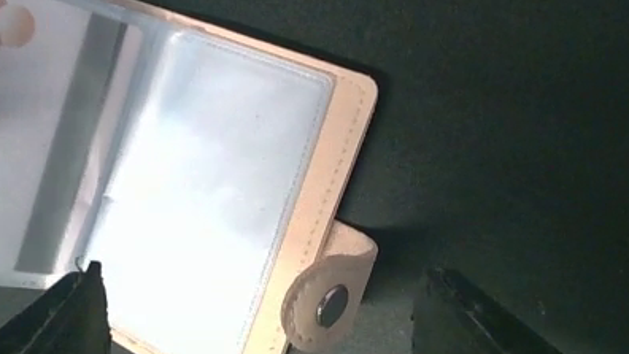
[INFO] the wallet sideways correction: 3.4 centimetres to the left
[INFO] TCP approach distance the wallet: 10.0 centimetres
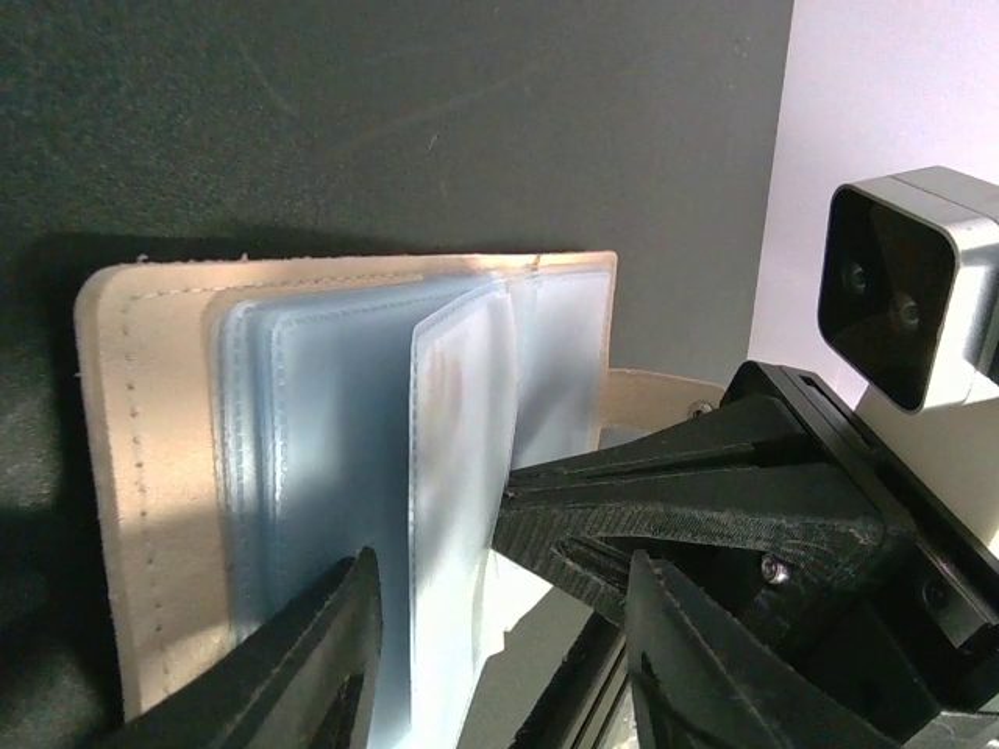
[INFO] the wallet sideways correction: 2.8 centimetres to the left
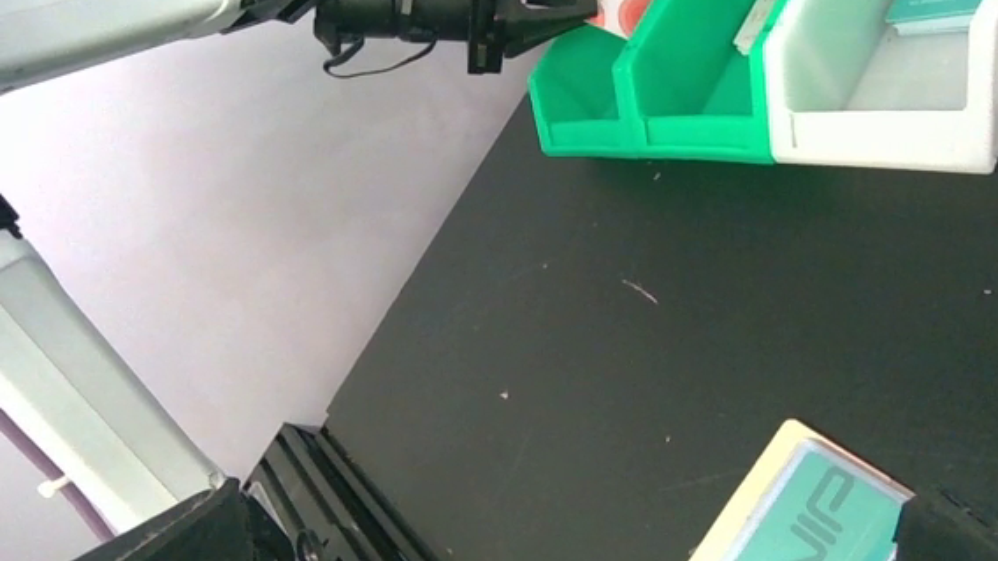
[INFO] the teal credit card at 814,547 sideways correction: 10.8 centimetres to the right
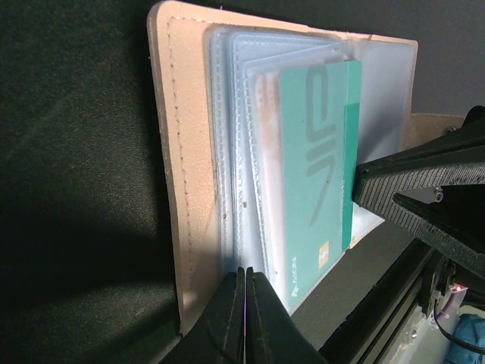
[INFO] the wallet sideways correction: 1.4 centimetres to the left
